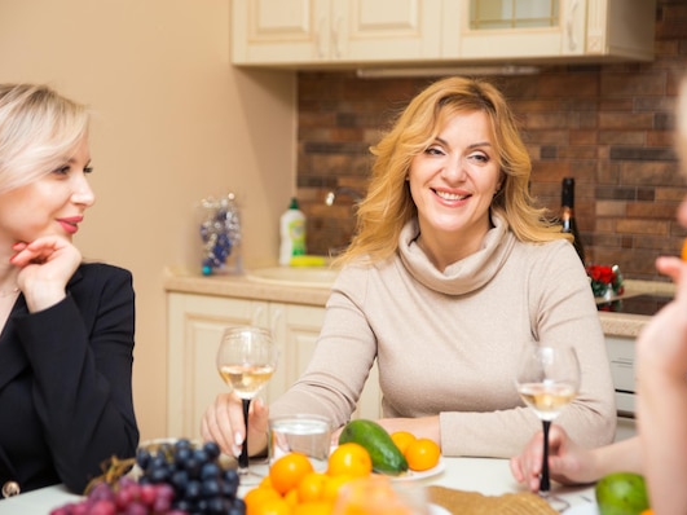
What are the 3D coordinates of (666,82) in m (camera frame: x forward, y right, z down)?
(3.42, 1.01, -0.55)

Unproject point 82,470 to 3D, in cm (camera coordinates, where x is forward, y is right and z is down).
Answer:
(168, -40, 33)

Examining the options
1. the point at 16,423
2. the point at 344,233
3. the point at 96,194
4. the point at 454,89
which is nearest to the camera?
the point at 16,423

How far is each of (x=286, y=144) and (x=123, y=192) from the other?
2.94ft

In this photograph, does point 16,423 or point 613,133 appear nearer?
point 16,423

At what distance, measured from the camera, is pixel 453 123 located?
221 centimetres

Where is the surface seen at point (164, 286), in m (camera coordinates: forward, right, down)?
(3.68, -0.60, 0.10)

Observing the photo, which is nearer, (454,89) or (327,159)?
(454,89)

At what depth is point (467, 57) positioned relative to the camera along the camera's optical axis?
135 inches

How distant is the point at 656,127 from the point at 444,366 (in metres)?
1.67

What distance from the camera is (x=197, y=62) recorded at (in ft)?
12.3

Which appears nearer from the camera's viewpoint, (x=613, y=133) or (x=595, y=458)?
(x=595, y=458)

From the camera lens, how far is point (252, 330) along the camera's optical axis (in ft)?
5.49

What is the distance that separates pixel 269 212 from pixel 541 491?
2.70m

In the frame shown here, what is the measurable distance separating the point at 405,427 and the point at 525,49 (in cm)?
177

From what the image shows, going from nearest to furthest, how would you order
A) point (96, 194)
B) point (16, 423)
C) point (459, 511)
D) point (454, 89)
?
1. point (459, 511)
2. point (16, 423)
3. point (454, 89)
4. point (96, 194)

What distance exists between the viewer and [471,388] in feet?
6.91

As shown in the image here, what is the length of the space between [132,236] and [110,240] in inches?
4.1

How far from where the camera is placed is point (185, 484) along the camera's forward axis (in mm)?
1249

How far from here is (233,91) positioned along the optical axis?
155 inches

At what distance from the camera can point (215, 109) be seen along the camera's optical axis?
3.85 meters

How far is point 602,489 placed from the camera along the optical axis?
140 cm

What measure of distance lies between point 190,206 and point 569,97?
1.34 meters
